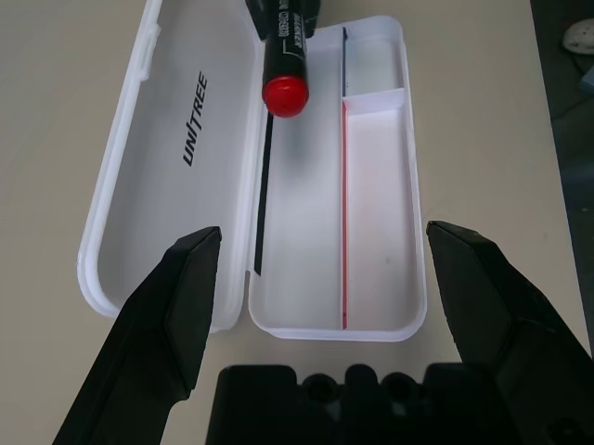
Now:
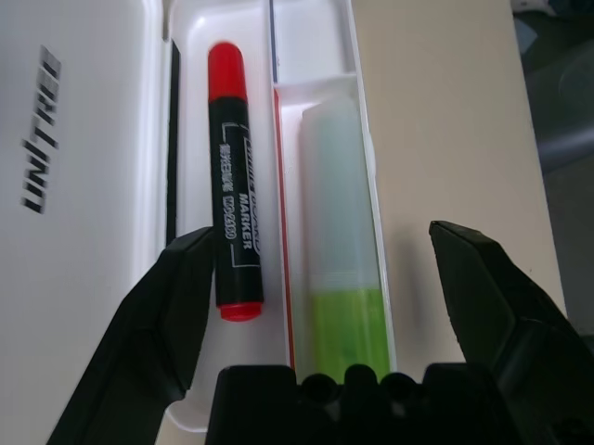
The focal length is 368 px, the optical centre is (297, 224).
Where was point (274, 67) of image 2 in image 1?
[343, 87]
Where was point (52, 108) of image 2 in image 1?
[200, 106]
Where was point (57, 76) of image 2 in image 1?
[204, 88]
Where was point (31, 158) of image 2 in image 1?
[188, 132]
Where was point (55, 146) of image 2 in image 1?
[200, 128]
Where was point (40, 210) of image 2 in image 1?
[191, 164]
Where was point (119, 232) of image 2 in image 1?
[229, 191]
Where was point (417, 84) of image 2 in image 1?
[454, 96]
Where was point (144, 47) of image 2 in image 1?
[252, 75]
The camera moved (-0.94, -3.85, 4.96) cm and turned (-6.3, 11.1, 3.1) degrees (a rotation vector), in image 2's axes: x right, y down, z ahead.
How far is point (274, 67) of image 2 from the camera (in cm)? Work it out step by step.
Same point in image 1: (343, 87)
Lens distortion: small
With the camera's turn undone = (343, 87) rotated by (6.3, -11.1, -3.1) degrees = (263, 39)
Parallax in y = 39 - 67 = -28 px
Pixels from centre = 39 - 224 = -185 px
Depth = (focal length * move down - pixels from centre * move ahead) / parallax = (368 * (-3.85) - (-185) * 4.96) / (-28) = (-1416.8 - (-917.6)) / (-28) = -499.2 / (-28) = 17.8 cm
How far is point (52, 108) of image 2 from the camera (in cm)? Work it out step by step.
Same point in image 1: (200, 106)
Lens distortion: small
With the camera's turn undone = (200, 106) rotated by (6.3, -11.1, -3.1) degrees = (104, 56)
Parallax in x = 104 - 52 = 52 px
Pixels from centre = 104 - 297 = -193 px
Depth = (focal length * move right - pixels from centre * move ahead) / parallax = (368 * (-0.94) - (-193) * 4.96) / 52 = (-345.92 - (-957.28)) / 52 = 611.36 / 52 = 11.8 cm
